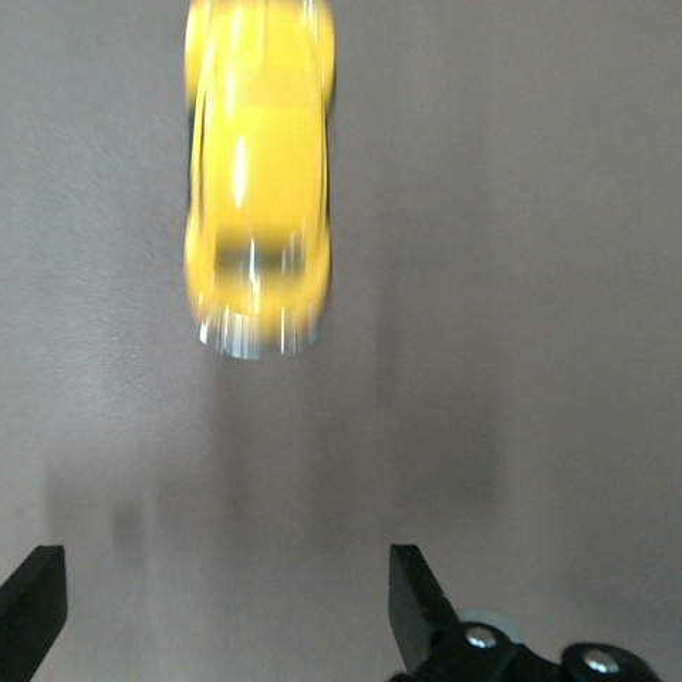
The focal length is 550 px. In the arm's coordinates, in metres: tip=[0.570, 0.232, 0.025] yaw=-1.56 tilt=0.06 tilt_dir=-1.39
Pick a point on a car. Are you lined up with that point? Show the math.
Car: pixel (260, 56)
Going straight down, the gripper lands at: (229, 520)
Gap right in the picture ≈ 0.014 m
Gap up in the picture ≈ 0.145 m
Picture right, in the arm's axes = (cos(yaw), sin(yaw)) = (cos(-1.56), sin(-1.56)) = (0.011, -1.000)
Picture up, in the arm's axes = (-sin(yaw), cos(yaw)) = (1.000, 0.011)
Move = gap right * picture right + gap up * picture up = 0.014 * (0.011, -1.000) + 0.145 * (1.000, 0.011) = (0.145, -0.012) m
New position = tip + move = (0.570, 0.232) + (0.145, -0.012) = (0.715, 0.220) m
Distance to move = sqrt(0.145^2 + (-0.012)^2) = 0.145 m
Lined up (within 0.02 m)? 0.145 >= 0.02, so no
